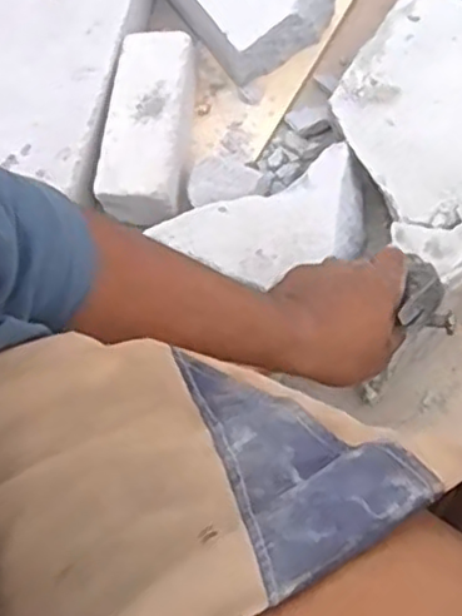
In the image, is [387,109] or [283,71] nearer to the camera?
[387,109]

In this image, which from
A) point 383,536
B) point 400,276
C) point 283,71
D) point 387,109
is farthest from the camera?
point 283,71

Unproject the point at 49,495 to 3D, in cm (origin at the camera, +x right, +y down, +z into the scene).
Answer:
(-5.4, 5.6, 24.6)

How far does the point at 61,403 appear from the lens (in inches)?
11.41

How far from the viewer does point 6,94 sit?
0.810 meters

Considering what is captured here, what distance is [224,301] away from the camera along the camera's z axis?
48.4 centimetres

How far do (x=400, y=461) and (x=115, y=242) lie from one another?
261mm

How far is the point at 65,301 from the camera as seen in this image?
391 millimetres

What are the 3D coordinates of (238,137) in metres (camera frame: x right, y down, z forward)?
(0.009, -0.186, 0.843)

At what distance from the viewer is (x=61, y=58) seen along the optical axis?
2.704ft

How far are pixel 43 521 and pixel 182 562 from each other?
56 millimetres

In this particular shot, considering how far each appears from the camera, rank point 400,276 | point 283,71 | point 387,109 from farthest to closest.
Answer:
point 283,71 → point 387,109 → point 400,276

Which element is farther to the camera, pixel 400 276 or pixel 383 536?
pixel 400 276

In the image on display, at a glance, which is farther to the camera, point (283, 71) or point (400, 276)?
point (283, 71)

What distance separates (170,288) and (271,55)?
47.2 centimetres

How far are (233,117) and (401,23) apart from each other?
20.4 centimetres

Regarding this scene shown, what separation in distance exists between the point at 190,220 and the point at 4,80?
0.859 feet

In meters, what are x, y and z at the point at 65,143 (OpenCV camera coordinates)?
(-0.163, -0.164, 0.782)

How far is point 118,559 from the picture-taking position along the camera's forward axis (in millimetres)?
216

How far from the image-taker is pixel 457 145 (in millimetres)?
735

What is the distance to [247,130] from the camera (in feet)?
2.776

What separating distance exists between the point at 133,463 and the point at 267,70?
69.9 cm

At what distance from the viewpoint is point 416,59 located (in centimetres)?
78.3
